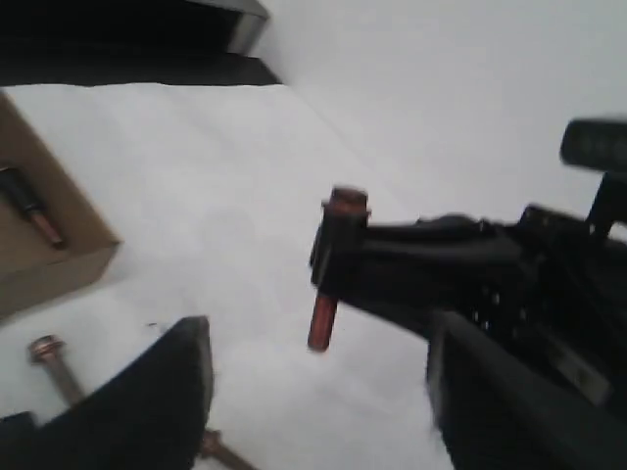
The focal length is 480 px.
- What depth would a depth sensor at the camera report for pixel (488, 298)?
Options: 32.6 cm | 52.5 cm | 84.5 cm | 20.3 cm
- 20.3 cm
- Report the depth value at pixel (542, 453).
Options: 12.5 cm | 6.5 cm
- 6.5 cm
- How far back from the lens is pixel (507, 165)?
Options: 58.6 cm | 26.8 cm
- 58.6 cm
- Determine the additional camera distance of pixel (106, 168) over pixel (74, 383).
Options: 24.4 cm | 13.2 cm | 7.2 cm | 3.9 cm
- 13.2 cm
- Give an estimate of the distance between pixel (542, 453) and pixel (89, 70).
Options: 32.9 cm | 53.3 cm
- 53.3 cm
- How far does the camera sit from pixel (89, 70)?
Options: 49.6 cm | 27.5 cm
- 49.6 cm
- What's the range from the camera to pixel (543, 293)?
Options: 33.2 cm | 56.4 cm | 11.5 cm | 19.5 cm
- 19.5 cm
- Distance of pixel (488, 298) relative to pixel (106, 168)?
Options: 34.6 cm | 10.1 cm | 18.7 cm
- 34.6 cm
